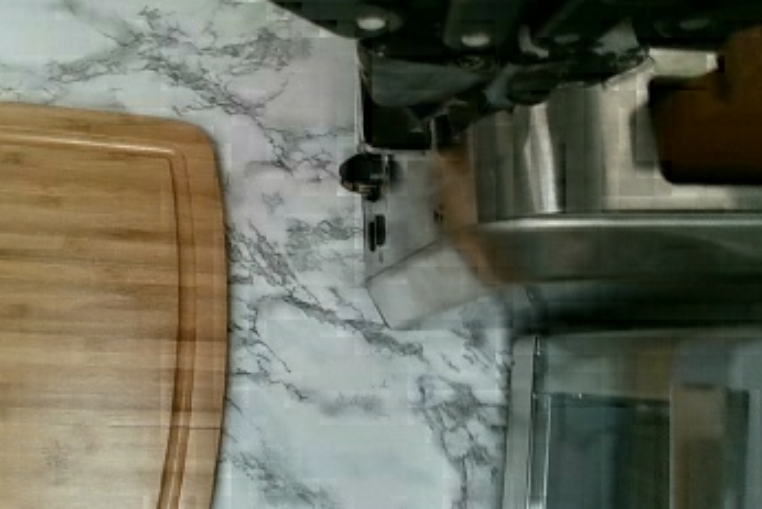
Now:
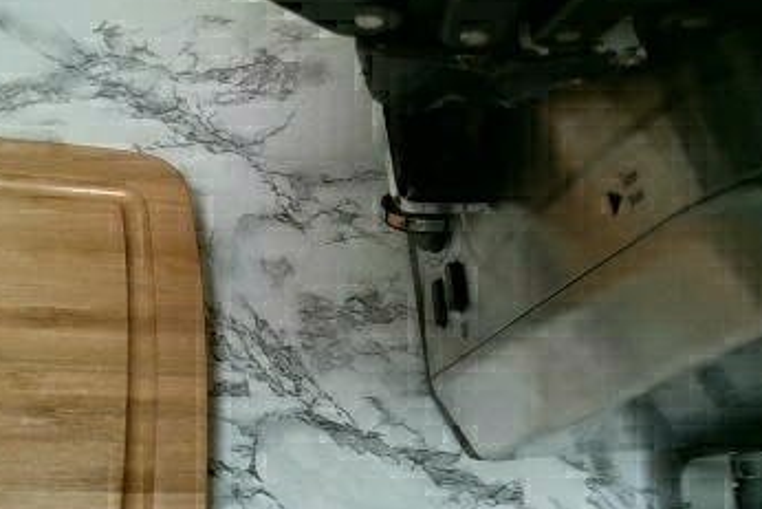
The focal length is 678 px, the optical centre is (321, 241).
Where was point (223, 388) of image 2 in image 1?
[236, 279]
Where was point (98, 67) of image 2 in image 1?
[144, 44]
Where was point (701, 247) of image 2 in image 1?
[471, 247]
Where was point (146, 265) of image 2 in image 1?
[186, 201]
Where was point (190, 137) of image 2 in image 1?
[212, 101]
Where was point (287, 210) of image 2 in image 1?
[280, 158]
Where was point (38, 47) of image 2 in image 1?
[99, 28]
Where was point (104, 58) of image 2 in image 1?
[148, 37]
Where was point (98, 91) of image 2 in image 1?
[145, 64]
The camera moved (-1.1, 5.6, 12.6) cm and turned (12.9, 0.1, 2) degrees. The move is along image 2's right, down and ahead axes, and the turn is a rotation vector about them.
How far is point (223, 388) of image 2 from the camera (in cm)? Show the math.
Match in image 1: (236, 279)
Lens distortion: small
Corrected for the turn = (236, 279) rotated by (-12.9, -0.1, -2) degrees = (236, 440)
Parallax in y = 440 − 388 = 52 px
Pixels from centre = 440 − 241 = 199 px
Depth = (focal length × move down − pixels from centre × move ahead) ÷ parallax = (678 × 5.6 − 199 × 12.6) ÷ 52 = (3796.8 − 2507.4) ÷ 52 = 1289.4 ÷ 52 = 24.8 cm
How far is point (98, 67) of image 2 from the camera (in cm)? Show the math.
Match in image 1: (144, 44)
Lens distortion: small
Corrected for the turn = (144, 44) rotated by (-12.9, -0.1, -2) degrees = (145, 208)
Parallax in y = 208 − 67 = 141 px
Pixels from centre = 208 − 241 = -33 px
Depth = (focal length × move down − pixels from centre × move ahead) ÷ parallax = (678 × 5.6 − (-33) × 12.6) ÷ 141 = (3796.8 − (-415.8)) ÷ 141 = 4212.6 ÷ 141 = 29.9 cm
